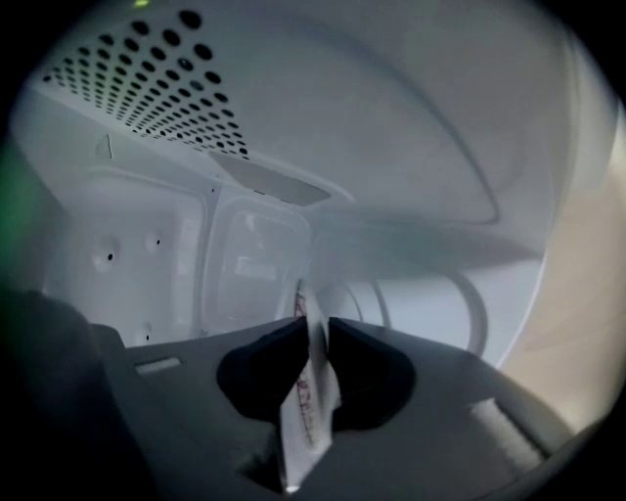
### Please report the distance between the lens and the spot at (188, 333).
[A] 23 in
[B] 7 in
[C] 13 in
B

